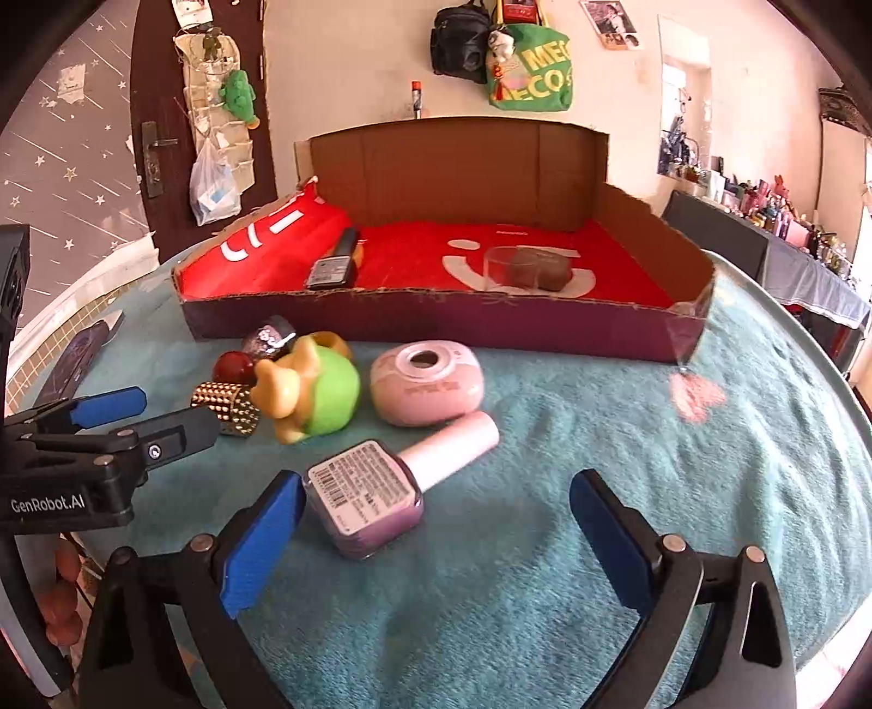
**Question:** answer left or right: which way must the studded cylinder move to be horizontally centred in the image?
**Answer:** Right

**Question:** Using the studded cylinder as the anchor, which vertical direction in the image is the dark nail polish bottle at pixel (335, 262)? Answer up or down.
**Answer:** Up

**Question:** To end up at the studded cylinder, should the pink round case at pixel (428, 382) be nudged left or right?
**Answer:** Left

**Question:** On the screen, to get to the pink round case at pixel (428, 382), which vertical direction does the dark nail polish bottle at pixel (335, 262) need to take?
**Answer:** Down

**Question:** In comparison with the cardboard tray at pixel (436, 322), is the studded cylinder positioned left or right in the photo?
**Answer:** Left

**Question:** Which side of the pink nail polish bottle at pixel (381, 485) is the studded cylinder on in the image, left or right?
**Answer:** Left

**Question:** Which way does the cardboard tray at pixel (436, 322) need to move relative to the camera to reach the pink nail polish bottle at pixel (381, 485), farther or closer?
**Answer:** Closer

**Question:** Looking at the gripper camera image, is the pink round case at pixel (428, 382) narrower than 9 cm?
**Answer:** Yes

